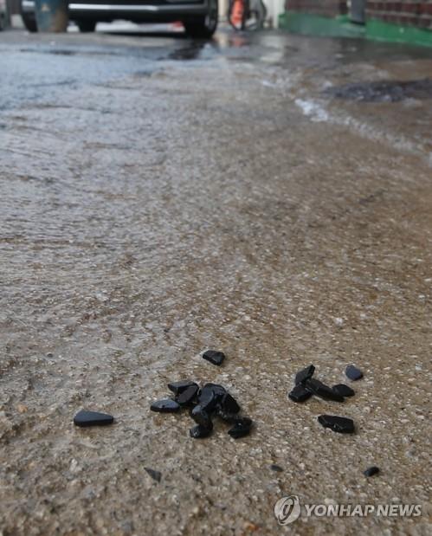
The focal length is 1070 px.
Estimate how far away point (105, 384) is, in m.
0.571
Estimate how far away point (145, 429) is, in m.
0.535
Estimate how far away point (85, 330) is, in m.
0.628
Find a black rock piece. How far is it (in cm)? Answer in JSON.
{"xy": [93, 418], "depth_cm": 53.7}
